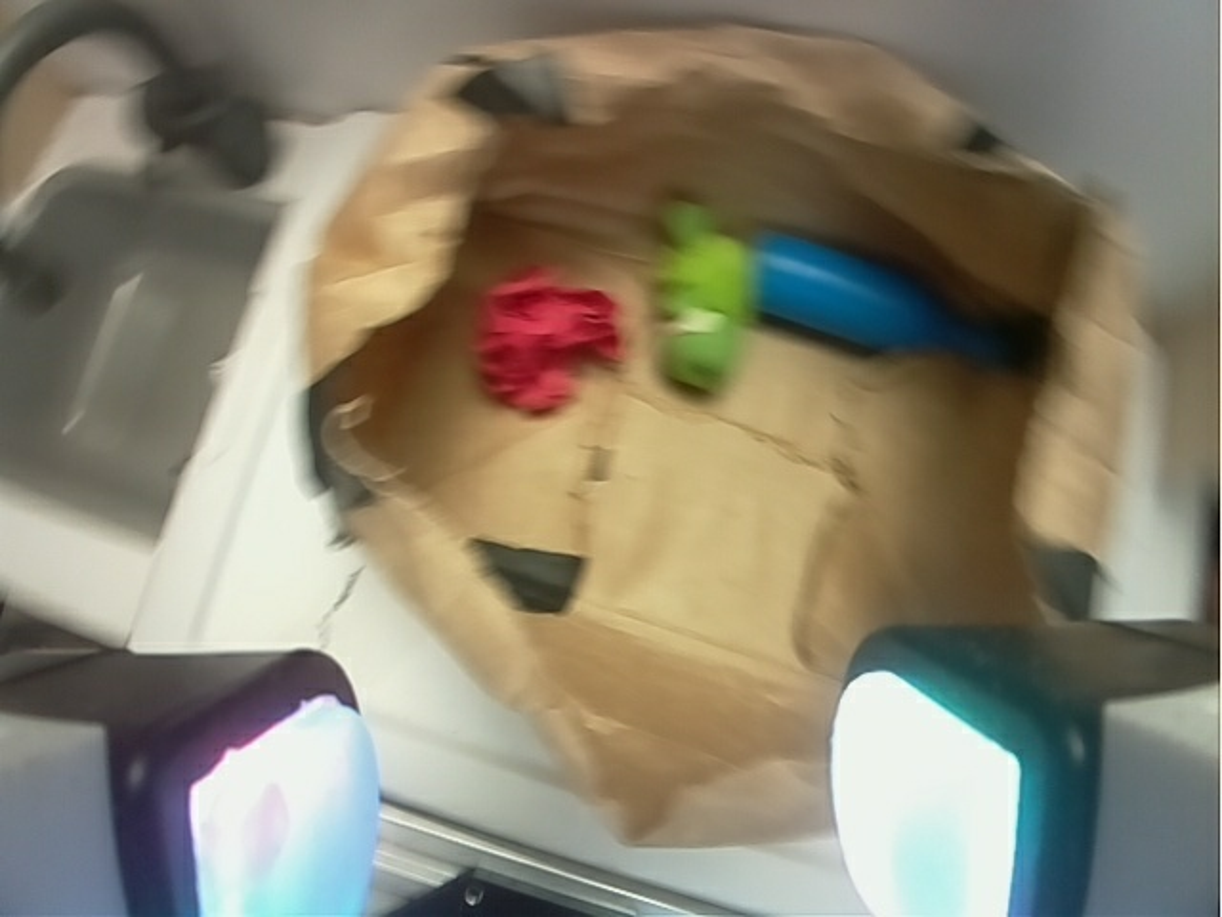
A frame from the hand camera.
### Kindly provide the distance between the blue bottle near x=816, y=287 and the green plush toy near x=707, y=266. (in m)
0.050

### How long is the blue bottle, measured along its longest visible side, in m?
0.110

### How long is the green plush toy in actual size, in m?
0.076

